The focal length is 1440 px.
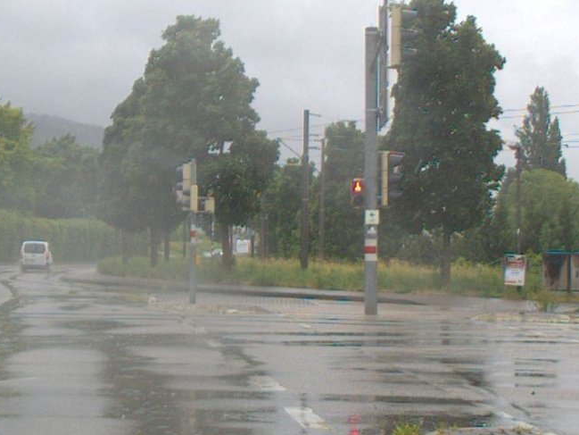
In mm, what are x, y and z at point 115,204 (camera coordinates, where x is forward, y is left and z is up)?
(63439, 7686, 580)

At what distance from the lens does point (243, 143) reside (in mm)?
55262

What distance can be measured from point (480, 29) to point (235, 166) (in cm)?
1023

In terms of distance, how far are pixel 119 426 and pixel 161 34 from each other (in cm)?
4435

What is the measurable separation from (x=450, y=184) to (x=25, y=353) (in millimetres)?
30254

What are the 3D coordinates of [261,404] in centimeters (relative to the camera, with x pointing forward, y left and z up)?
(1361, 26, -167)

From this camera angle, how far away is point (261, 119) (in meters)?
55.3

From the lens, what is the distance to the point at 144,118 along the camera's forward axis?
5297 centimetres

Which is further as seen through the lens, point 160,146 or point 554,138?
point 160,146

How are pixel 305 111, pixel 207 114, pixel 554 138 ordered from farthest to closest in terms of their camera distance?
pixel 305 111 → pixel 207 114 → pixel 554 138

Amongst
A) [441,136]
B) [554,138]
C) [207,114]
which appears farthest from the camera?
[207,114]

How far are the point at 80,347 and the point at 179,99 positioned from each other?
34.0m

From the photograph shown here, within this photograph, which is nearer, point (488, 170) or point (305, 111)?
point (488, 170)

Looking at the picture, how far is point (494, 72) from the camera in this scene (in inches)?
1823

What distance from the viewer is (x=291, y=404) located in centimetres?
1352

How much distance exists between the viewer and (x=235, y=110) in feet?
173

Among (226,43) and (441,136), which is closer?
(441,136)

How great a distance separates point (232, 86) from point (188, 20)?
3284 mm

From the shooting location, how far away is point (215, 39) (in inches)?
2175

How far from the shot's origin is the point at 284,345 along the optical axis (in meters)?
21.0

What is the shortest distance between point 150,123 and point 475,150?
12.7m

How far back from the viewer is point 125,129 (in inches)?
2515

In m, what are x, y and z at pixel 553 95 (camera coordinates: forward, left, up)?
(8.23, -1.45, 0.64)
